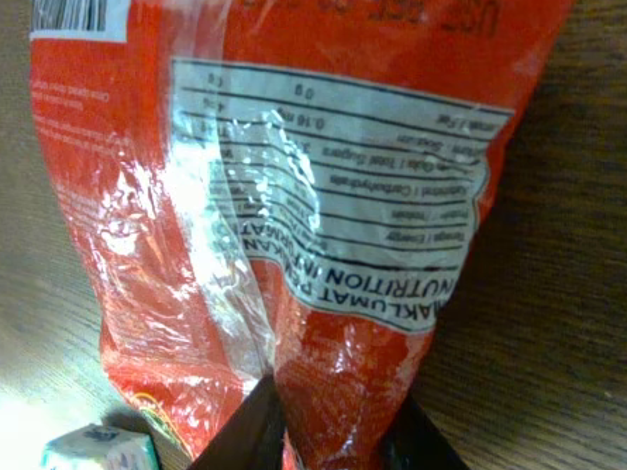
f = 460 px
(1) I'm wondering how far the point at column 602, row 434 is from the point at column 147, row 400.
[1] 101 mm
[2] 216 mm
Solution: 1
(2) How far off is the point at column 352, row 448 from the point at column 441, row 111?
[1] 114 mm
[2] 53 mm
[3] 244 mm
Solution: 2
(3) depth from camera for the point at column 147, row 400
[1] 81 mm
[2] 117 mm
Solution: 2
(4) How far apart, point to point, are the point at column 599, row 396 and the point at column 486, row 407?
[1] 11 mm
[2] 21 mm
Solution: 2
